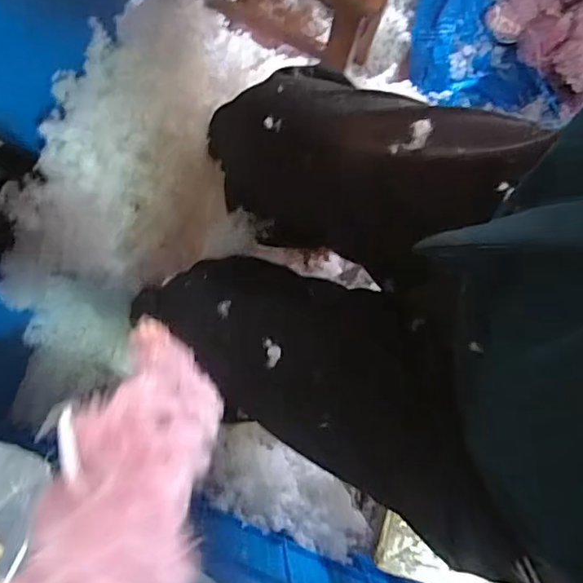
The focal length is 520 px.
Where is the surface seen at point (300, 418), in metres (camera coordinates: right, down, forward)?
(0.006, 0.108, 0.466)

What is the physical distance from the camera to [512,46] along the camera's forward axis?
100.0 cm

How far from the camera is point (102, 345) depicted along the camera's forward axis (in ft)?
2.814

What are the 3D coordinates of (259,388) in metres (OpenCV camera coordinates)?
(-0.030, 0.084, 0.469)

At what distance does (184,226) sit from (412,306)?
0.352 m

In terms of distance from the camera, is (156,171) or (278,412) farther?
(156,171)

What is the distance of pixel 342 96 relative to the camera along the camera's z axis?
447 mm

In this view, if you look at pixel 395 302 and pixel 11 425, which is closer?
pixel 395 302

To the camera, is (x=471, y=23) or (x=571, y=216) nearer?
(x=571, y=216)

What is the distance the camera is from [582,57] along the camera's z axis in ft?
3.066

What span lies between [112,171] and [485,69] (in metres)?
0.779

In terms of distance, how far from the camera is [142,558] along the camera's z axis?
0.192 m

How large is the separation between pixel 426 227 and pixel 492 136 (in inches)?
4.23

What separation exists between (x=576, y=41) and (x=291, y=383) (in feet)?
2.877

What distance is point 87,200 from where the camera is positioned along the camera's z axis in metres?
0.606

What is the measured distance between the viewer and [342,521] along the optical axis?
0.878m

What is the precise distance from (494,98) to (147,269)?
30.46 inches

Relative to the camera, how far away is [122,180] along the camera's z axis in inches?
24.61

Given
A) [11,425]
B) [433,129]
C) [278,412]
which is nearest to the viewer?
[433,129]

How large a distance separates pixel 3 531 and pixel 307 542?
53.1 cm

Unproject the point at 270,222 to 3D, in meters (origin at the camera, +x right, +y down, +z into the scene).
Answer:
(-0.023, -0.074, 0.535)

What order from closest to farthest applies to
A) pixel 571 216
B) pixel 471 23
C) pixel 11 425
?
pixel 571 216 → pixel 11 425 → pixel 471 23

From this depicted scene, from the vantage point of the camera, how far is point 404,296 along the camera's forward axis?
46.9cm
